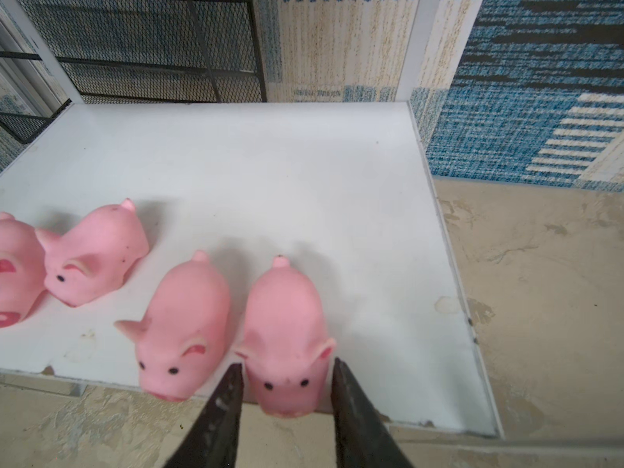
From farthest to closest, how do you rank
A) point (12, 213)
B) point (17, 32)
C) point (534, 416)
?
point (17, 32), point (534, 416), point (12, 213)

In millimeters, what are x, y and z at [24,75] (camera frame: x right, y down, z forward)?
(-459, -237, 375)

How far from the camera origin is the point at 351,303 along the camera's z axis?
0.389 ft

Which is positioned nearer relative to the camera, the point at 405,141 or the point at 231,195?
the point at 231,195

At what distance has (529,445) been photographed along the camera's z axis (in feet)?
0.750

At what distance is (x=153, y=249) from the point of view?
133mm

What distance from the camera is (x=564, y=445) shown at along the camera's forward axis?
230 mm

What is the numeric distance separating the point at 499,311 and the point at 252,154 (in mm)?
287

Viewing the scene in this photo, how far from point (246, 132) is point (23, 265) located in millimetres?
143

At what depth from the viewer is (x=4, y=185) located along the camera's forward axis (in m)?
0.160

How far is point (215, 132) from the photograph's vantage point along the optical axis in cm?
19.1

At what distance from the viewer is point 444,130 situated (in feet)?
1.262

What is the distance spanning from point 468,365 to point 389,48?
0.333 metres

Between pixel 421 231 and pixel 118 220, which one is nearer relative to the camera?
pixel 118 220

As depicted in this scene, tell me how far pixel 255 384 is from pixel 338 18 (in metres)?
0.358

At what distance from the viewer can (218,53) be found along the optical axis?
1.044 ft

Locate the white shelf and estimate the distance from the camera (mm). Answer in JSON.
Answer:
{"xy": [282, 182], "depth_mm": 160}

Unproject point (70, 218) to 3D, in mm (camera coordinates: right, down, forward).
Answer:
(-144, -8, 144)
